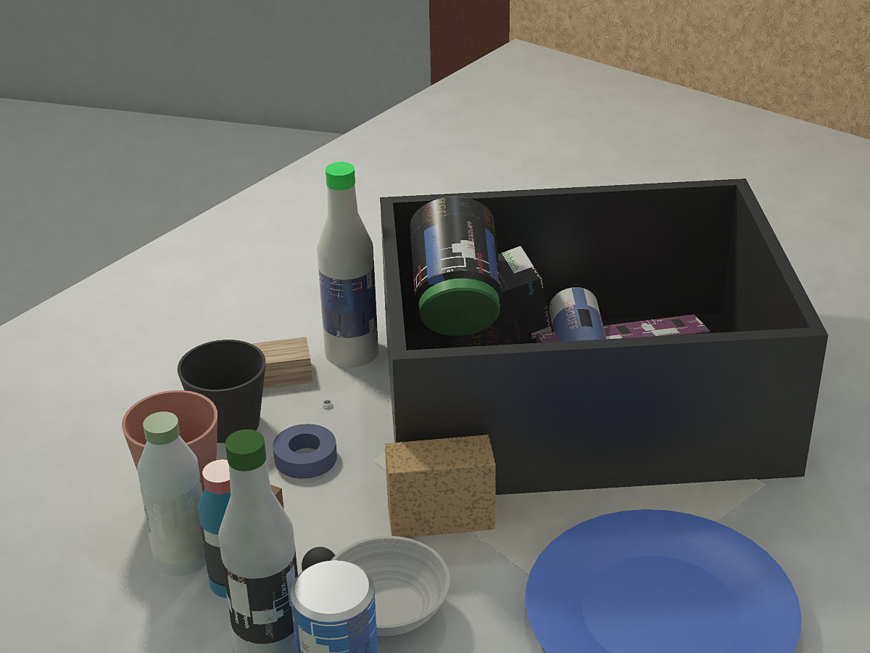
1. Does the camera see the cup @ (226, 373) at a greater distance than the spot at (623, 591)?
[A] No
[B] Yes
B
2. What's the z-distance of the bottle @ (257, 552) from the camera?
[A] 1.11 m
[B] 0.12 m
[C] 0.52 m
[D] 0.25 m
A
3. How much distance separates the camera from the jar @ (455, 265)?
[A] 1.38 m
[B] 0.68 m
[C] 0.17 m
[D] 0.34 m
A
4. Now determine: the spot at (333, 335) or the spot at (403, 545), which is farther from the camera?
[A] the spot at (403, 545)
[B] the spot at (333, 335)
B
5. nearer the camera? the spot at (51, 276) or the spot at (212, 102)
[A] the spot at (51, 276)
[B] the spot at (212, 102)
A
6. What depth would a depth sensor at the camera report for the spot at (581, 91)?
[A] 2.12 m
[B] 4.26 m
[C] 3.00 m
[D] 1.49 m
A
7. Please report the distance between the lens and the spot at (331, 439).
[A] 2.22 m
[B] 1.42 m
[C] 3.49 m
B
